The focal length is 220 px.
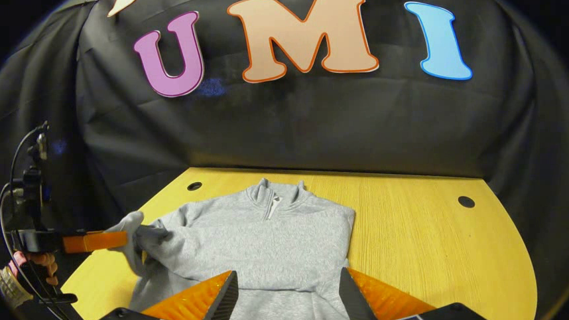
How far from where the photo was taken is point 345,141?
1.841ft

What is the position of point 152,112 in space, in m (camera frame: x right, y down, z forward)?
(-0.458, -0.204, 0.629)

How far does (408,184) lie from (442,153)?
152 millimetres

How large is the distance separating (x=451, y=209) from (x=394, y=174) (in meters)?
0.21

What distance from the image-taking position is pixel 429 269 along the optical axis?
26.0 cm

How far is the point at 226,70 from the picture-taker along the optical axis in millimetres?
537

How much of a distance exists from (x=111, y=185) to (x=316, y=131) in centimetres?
87.6

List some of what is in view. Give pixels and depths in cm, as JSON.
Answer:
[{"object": "grey sweatshirt", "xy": [265, 259], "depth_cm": 33.9}, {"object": "bench", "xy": [444, 253], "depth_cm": 28.1}]

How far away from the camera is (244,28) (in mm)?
461

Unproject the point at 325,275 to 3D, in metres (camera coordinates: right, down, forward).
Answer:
(0.064, 0.196, 0.272)

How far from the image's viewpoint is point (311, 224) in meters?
0.41

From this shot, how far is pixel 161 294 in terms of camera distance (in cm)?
26.1

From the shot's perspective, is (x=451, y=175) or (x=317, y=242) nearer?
(x=317, y=242)

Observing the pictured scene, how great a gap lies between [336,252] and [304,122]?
1.257 feet

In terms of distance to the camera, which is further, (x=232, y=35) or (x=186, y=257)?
(x=232, y=35)

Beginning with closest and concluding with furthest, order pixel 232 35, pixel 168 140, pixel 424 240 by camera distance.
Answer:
pixel 424 240, pixel 232 35, pixel 168 140

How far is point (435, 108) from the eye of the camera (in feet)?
1.48

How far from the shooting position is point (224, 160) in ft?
2.29
